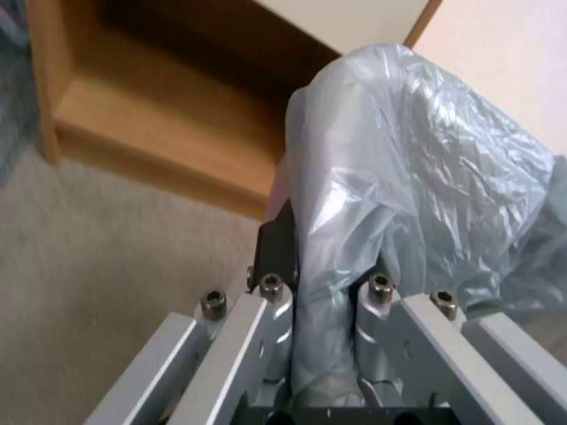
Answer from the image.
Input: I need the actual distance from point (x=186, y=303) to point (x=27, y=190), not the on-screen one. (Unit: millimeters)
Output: My estimate is 240 mm.
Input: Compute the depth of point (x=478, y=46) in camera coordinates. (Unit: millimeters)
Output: Maybe 706 mm.
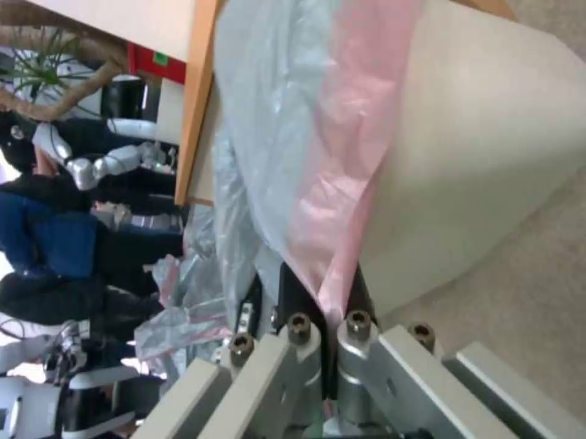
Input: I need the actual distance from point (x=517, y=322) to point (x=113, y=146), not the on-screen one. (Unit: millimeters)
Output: My estimate is 2107 mm.
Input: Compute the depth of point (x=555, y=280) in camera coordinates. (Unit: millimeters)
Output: Maybe 390 mm.
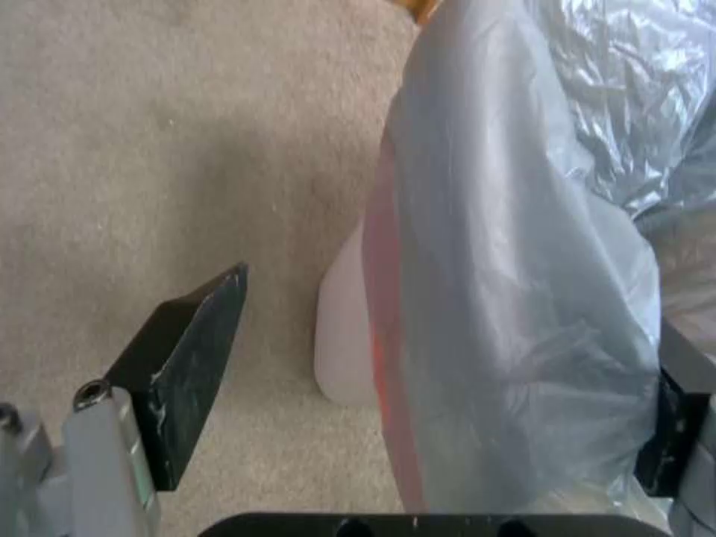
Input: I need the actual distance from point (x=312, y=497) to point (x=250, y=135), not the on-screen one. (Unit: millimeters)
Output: My estimate is 268 mm.
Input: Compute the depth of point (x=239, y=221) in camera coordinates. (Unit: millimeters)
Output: Maybe 351 mm.
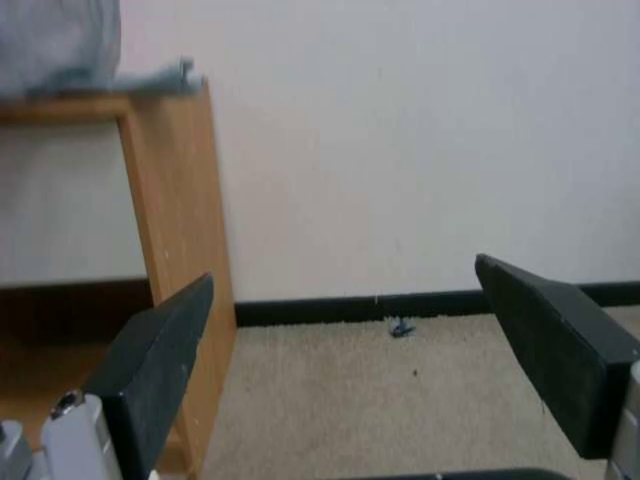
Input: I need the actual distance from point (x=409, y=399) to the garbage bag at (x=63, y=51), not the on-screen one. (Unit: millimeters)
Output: My estimate is 671 mm.
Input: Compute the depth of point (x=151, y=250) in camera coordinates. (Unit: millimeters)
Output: Maybe 407 mm.
